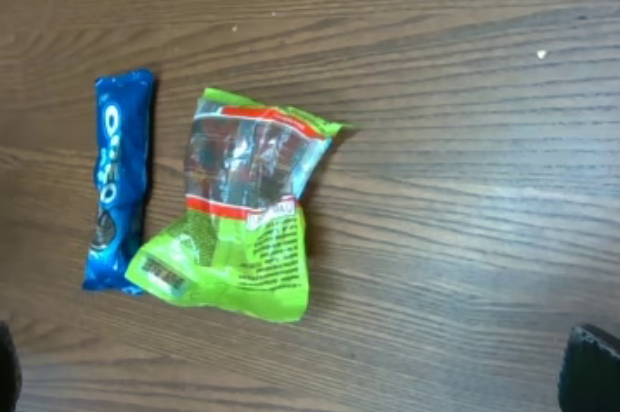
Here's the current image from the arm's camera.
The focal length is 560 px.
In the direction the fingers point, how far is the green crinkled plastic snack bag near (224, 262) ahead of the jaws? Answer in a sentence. Along the tool axis, the green crinkled plastic snack bag near (224, 262) sits beyond the tool tip by 0.260m.
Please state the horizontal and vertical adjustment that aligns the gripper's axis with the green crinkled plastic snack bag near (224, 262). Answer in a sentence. To line the gripper up with the green crinkled plastic snack bag near (224, 262) in its own frame, it should move 0.046m to the left and 0.170m down.
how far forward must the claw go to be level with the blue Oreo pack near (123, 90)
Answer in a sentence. For the fingertips to be even with the blue Oreo pack near (123, 90), the arm must advance 0.395m.
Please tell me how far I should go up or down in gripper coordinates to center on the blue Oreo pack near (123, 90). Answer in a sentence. The gripper's vertical error to the blue Oreo pack near (123, 90), expressed in its own frame, is 0.087m down.
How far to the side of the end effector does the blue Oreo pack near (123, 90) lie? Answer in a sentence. The TCP must translate sideways to align with the blue Oreo pack near (123, 90), by 0.144m to the left.
